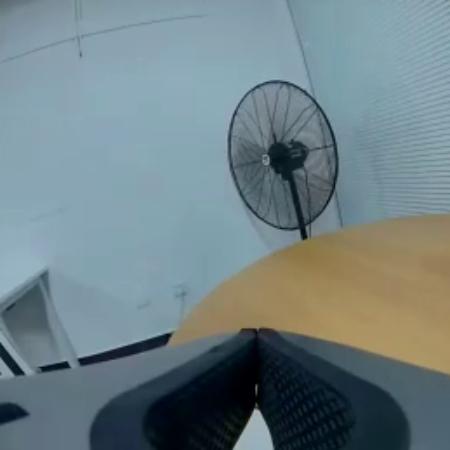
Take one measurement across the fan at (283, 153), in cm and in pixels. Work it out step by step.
Real size: about 80.9 cm
Endpoints: (283, 82), (283, 228)
Size in pixels = 228 - 82 = 146 px
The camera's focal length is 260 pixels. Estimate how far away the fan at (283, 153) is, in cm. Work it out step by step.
Depth = focal length * real size / size in pixels = 260 * 80.9 / 146 = 144.1 cm
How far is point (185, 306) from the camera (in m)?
1.696
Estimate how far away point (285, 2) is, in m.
1.508
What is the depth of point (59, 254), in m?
1.456
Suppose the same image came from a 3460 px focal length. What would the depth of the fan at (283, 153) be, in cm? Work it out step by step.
Depth = focal length * real size / size in pixels = 3460 * 80.9 / 146 = 1917.2 cm
